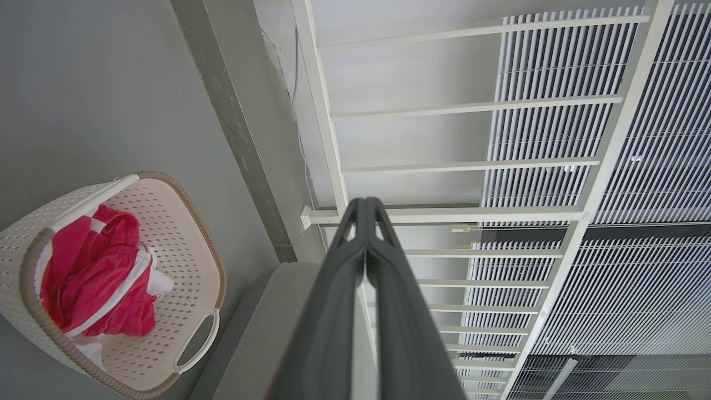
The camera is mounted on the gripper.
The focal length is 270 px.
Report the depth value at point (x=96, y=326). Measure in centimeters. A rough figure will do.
It's roughly 34 centimeters from the lens.
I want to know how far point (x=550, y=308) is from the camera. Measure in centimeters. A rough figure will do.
That's 112 centimeters.
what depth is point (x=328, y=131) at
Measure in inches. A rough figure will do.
Point (x=328, y=131) sits about 33 inches away.
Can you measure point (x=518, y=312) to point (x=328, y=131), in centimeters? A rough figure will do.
My estimate is 116 centimeters.
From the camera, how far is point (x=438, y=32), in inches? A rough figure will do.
It's roughly 25 inches from the lens.
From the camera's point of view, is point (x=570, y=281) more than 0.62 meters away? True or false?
true
